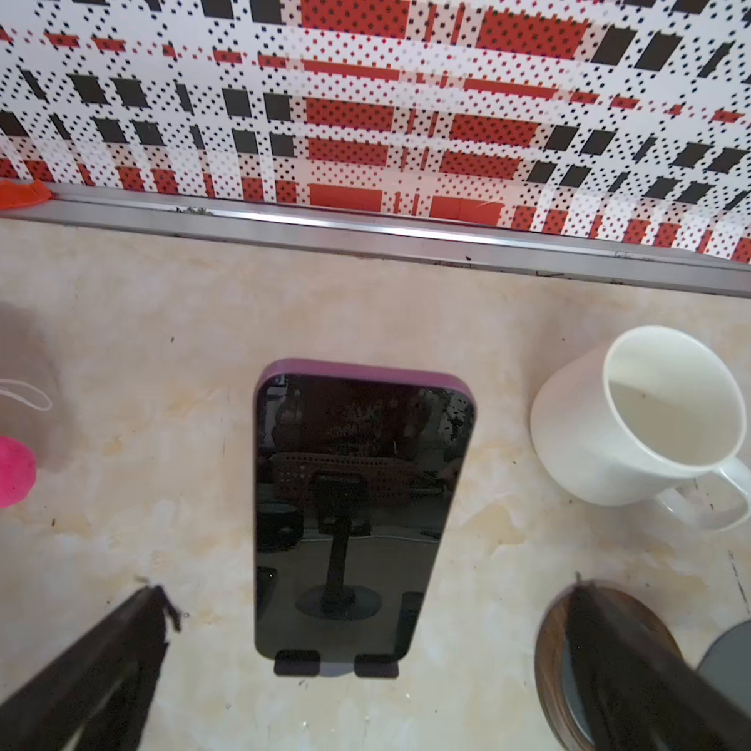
To widen the gripper's gap from the mug, is a move to the left or to the right needed? Left.
Is the gap between the gripper fingertips and the phone larger than 1.6 inches, measured in a straight line? Reply YES or NO. YES.
In camera depth, does carrying the mug to the phone take it farther from the lens or closer to the lens? Closer.
